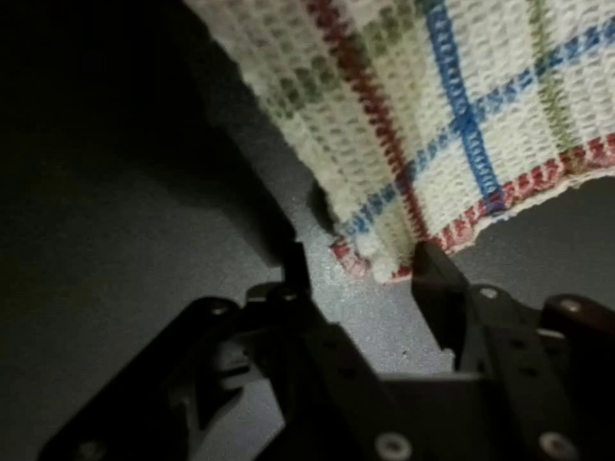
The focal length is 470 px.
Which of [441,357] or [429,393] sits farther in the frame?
[441,357]

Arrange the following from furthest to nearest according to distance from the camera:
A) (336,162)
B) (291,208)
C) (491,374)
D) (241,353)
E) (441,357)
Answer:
(441,357)
(291,208)
(336,162)
(241,353)
(491,374)

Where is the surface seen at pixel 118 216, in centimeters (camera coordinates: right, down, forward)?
(-5.7, -0.4, 13.9)

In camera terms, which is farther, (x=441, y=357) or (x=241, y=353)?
(x=441, y=357)

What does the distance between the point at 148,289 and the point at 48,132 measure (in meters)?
0.062

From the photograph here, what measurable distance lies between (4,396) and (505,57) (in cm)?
20.2

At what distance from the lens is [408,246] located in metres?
0.162

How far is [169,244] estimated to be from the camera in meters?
0.151

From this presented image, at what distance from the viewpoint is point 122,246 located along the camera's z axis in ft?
0.478

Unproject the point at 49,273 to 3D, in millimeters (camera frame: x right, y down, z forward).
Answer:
(-81, 13, 143)

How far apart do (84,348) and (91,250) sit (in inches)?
1.77

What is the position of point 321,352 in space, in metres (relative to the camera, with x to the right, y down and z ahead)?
(0.003, 0.025, 0.095)

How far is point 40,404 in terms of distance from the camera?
0.575ft

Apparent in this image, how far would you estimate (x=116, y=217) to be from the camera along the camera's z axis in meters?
0.139

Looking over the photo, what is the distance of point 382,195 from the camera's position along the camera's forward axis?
0.147 m

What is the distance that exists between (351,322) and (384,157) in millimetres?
88

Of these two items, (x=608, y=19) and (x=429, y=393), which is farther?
(x=608, y=19)

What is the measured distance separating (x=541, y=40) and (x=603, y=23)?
17 millimetres

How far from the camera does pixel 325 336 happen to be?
10.0cm

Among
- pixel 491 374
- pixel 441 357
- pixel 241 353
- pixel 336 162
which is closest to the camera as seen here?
pixel 491 374

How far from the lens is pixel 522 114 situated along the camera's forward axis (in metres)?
0.147

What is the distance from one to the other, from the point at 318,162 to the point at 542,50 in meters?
0.070

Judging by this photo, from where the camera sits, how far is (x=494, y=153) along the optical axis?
0.498ft
